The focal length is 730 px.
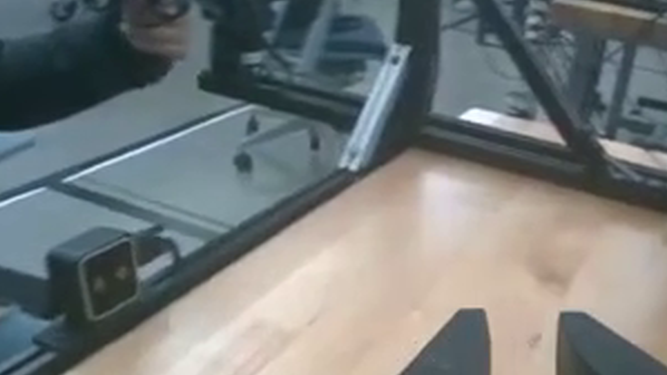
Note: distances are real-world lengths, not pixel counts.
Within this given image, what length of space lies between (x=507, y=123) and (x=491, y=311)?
1.155 feet

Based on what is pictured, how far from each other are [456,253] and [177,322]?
0.229 metres

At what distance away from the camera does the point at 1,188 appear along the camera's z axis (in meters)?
2.619

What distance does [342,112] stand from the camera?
85.7cm

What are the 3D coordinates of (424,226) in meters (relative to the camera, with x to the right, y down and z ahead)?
(0.082, 0.035, 0.635)

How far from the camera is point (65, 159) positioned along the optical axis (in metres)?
2.881

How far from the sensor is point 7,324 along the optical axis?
0.692 m

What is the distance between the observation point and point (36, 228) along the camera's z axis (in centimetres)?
235.9

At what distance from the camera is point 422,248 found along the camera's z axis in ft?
1.950

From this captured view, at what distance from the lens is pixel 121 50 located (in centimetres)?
78.2

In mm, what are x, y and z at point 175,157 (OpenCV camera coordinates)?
(-598, -111, 2970)

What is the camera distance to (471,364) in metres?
0.086

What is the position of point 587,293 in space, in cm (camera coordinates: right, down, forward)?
(19.9, 8.2, 53.8)

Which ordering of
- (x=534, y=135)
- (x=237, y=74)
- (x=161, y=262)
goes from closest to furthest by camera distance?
(x=161, y=262), (x=534, y=135), (x=237, y=74)

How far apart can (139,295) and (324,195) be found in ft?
0.760

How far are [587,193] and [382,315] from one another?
1.099 ft

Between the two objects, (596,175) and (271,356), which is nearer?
(271,356)

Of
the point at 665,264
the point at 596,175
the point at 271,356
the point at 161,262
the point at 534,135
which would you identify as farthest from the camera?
the point at 534,135

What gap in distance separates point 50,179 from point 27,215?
0.288 m

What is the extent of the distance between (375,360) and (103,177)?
8.003 feet

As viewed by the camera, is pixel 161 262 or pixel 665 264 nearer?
pixel 161 262

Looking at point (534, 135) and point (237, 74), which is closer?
point (534, 135)

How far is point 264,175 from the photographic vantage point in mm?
2855
